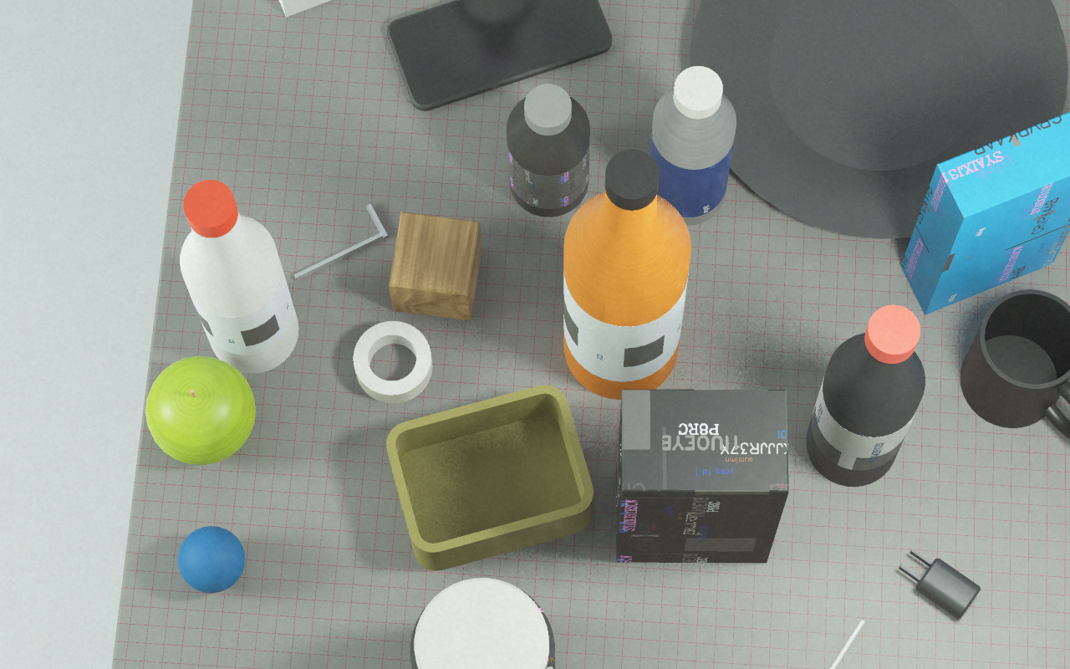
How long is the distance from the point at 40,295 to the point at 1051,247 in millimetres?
1204

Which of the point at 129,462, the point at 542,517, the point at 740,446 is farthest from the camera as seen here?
the point at 129,462

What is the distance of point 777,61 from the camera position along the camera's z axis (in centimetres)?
179.0

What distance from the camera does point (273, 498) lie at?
66.87 inches

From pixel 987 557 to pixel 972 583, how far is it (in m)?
0.032

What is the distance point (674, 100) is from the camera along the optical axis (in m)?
1.617

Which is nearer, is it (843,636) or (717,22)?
(843,636)

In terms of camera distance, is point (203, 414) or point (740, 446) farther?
point (203, 414)

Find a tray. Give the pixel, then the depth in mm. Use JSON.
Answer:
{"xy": [491, 477], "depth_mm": 1698}

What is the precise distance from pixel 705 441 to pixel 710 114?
0.218 m

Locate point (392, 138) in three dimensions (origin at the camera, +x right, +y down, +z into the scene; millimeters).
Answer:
(-97, -134, 1779)

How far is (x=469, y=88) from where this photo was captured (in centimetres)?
178.1

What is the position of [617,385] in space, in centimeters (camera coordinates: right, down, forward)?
(5.3, 3.3, 168.8)

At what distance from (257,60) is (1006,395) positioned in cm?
56.1

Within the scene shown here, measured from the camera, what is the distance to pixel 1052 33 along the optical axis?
5.842 feet

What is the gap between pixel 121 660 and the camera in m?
1.666

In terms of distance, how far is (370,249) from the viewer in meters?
1.753

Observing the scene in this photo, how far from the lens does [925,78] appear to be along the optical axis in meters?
1.784

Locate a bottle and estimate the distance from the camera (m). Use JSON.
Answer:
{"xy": [868, 400], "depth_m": 1.548}
